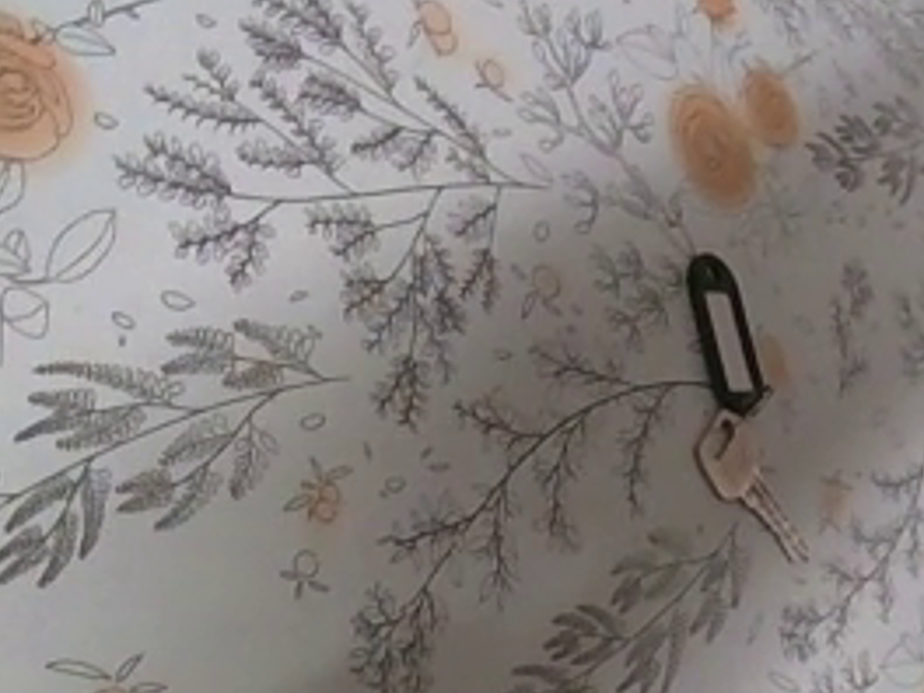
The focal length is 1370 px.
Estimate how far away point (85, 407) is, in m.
0.25
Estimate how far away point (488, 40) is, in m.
0.35
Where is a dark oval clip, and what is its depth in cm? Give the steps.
Location: (719, 313)
Opposite edges: (701, 258), (748, 416)
Apparent span = √((748 - 701)² + (416 - 258)²) = 165 px
Physical span ≈ 4.7 cm
Distance from the camera = focal length · physical span / apparent span = 1370 · 4.7 / 165 = 39.0 cm
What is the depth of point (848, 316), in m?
0.45
